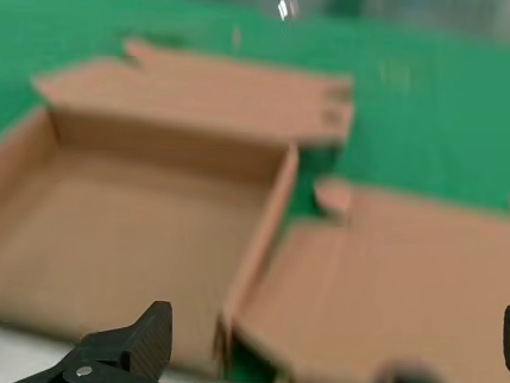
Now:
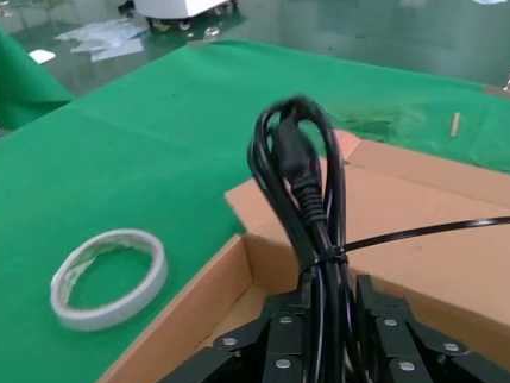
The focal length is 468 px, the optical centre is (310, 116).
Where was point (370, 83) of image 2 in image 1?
[167, 9]
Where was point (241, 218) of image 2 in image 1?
[45, 95]
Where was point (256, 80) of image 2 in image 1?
[57, 7]
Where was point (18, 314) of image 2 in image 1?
out of view
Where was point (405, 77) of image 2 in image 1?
[199, 4]
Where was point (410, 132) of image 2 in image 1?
[199, 43]
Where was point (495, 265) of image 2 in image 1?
[245, 110]
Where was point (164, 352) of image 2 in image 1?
out of view
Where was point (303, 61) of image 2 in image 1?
out of view
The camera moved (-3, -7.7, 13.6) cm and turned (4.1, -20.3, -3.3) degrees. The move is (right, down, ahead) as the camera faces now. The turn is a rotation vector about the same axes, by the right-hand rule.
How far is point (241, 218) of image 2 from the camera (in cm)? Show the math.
Match in image 1: (45, 95)
Lens distortion: small
With the camera's turn undone = (45, 95) rotated by (-4.1, 20.3, 3.3) degrees = (235, 120)
Shift in y = 120 - 218 = -98 px
Pixels from centre = 120 - 116 = 4 px
Depth = (focal length · move down - pixels from centre · move ahead) / shift = (468 · (-7.7) - 4 · 13.6) / (-98) = (-3603.6 - 54.4) / (-98) = -3658 / (-98) = 37.3 cm
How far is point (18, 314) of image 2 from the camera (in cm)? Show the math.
Match in image 1: out of view, so can't triangulate
Depth ≈ 36.7 cm
